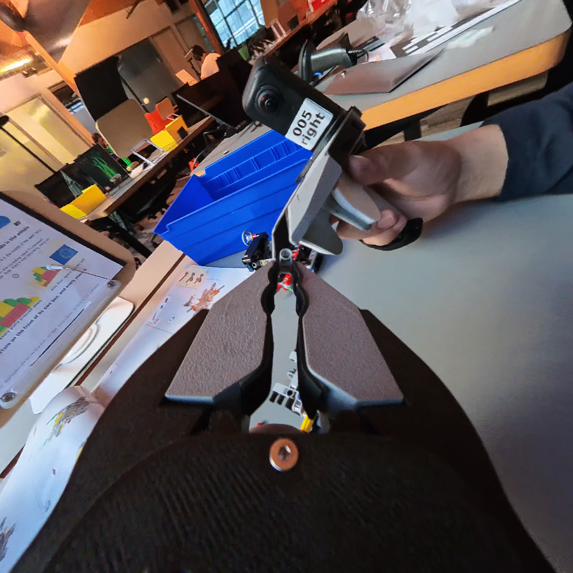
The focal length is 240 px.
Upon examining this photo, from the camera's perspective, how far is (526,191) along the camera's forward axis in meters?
0.230

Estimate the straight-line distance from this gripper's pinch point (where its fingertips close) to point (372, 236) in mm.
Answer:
114

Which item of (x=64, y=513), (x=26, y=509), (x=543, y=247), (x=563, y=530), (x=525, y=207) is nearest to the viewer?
(x=64, y=513)

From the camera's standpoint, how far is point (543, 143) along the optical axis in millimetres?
204

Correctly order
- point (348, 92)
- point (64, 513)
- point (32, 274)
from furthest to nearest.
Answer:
point (348, 92) > point (32, 274) > point (64, 513)

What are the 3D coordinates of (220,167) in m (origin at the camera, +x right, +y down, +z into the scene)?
(-0.140, -0.253, 0.514)

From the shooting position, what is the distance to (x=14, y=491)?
29.2 cm

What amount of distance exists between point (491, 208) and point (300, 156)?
340 millimetres

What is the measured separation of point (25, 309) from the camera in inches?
14.20

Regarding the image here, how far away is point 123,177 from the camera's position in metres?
1.676

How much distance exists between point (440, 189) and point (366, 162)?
90mm

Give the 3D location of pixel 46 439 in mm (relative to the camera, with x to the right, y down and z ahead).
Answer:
(-289, 184, 289)

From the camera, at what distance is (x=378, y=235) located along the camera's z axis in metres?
0.222

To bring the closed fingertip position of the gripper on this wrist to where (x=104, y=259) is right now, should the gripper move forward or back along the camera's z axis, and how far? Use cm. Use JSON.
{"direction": "forward", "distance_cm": 28.0}

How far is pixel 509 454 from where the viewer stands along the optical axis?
14.1 cm

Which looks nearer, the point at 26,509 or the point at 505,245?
the point at 505,245

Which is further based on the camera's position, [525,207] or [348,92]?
[348,92]

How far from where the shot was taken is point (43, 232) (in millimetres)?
402

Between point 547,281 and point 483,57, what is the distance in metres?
0.331

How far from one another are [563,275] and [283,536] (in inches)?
10.34

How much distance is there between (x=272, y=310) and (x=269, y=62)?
208 millimetres

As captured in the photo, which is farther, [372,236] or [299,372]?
[372,236]

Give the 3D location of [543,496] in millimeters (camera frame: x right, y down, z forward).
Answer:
(135, 111, 126)

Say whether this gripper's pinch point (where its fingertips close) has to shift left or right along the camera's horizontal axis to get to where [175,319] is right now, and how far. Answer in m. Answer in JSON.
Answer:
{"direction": "left", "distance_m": 0.176}

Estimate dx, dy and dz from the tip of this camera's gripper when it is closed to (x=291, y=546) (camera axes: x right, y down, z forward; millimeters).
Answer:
(1, 57, -113)

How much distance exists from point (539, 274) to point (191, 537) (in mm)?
271

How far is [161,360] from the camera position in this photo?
0.244ft
